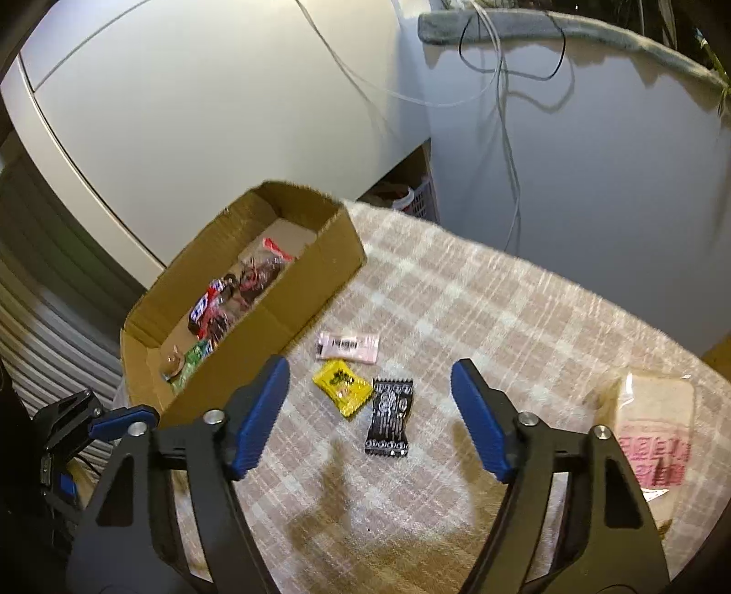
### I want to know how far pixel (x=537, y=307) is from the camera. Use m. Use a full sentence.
By my estimate, pixel (x=537, y=307) is 0.185 m from the camera.

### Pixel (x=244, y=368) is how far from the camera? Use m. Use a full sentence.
The camera sees pixel (x=244, y=368) at a depth of 0.201 m.

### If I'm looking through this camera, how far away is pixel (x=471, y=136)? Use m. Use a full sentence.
Pixel (x=471, y=136) is at a depth of 0.541 m.

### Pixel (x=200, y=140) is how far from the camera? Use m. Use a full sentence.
The range from the camera to pixel (x=200, y=140) is 0.290 m.

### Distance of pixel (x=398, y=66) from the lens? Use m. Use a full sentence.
From where the picture was taken, pixel (x=398, y=66) is about 0.447 m away.

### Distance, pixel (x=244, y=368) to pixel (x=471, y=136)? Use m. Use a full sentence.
The direct distance between pixel (x=244, y=368) and pixel (x=471, y=136) works out to 0.626 m.

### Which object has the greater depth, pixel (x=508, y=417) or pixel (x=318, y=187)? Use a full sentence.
Out of pixel (x=508, y=417) and pixel (x=318, y=187), the one further from the camera is pixel (x=318, y=187).

